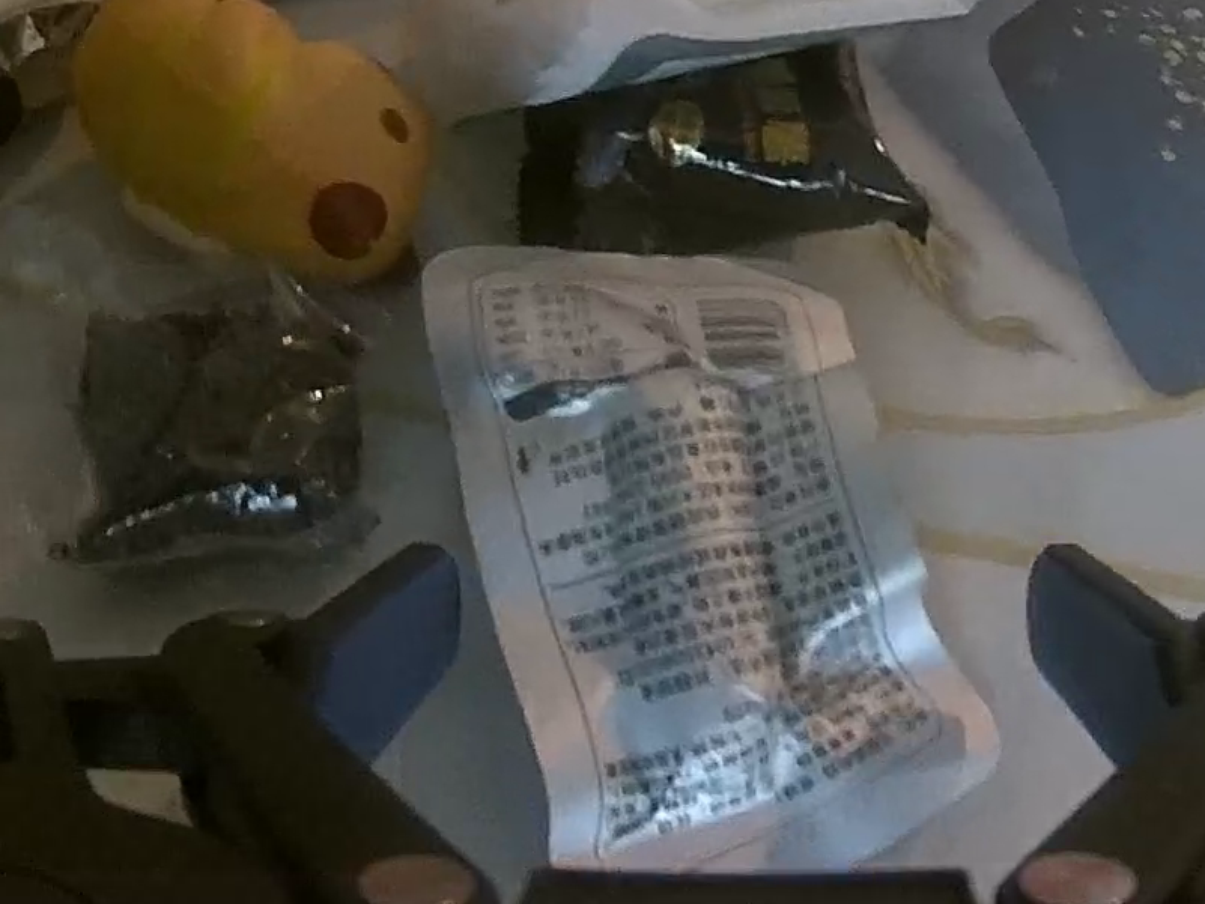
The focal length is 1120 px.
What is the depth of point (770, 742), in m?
0.148
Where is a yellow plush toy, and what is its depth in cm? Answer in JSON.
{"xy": [270, 145], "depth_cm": 17.2}
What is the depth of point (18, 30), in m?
0.199
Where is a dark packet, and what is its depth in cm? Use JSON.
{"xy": [730, 158], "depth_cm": 19.8}
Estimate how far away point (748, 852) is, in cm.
14.4
